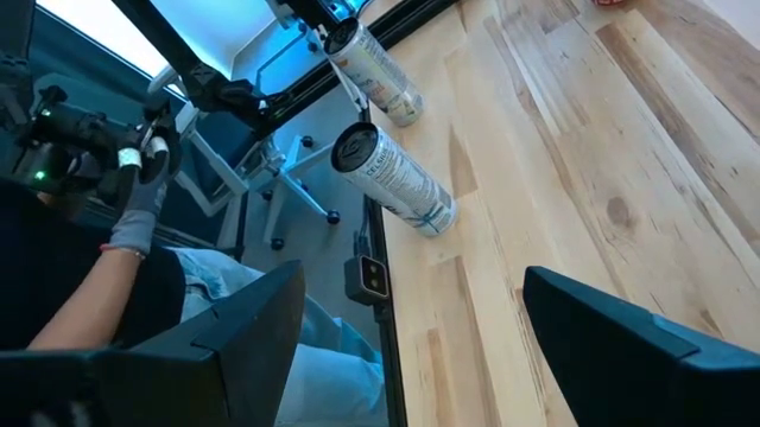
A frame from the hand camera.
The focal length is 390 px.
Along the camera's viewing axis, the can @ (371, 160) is 14 in out.
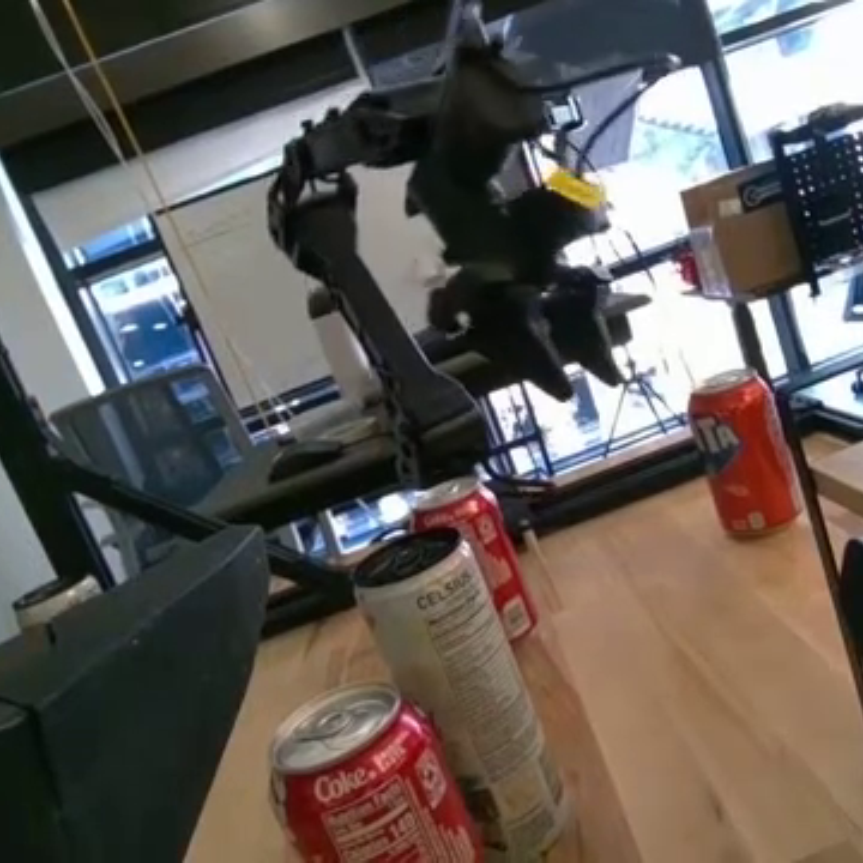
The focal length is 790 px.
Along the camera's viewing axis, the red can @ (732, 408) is 23 in out.
